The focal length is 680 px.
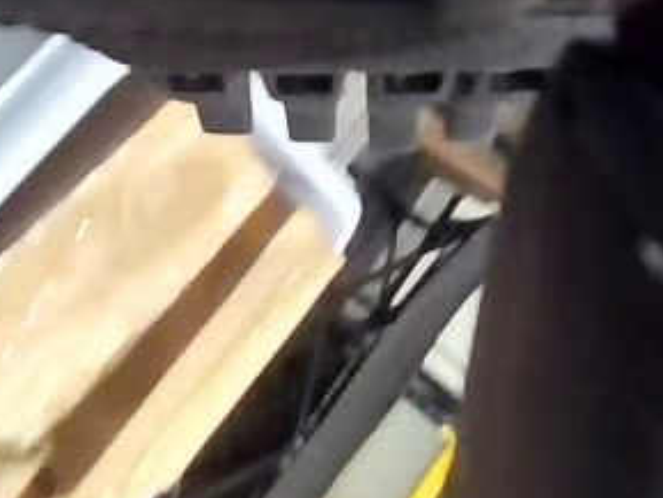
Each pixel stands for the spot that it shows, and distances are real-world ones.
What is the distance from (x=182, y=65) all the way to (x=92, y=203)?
287mm

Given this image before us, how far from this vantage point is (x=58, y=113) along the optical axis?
0.305m

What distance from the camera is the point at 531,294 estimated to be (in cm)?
6.1

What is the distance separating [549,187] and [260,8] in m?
0.029

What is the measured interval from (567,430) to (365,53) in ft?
0.130

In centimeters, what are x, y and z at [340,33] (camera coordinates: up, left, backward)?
(1.9, -0.1, -6.1)

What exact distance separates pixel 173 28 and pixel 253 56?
0.012 meters

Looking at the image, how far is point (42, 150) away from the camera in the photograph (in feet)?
1.013

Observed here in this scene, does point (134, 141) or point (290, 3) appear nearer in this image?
point (290, 3)

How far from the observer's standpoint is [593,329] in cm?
5.4

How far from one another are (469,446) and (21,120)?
0.282 m

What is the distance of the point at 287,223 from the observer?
0.517m

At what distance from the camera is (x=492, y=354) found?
6.9 cm

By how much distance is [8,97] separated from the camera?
0.976ft

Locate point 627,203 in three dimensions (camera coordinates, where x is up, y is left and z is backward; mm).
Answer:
(3, -22, -50)

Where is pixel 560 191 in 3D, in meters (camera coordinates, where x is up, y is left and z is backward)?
(0.005, -0.019, -0.056)

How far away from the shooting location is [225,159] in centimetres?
41.6

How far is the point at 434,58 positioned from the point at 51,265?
31.5 centimetres

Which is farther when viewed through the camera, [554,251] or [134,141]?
[134,141]

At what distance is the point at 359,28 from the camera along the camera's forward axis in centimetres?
5.8
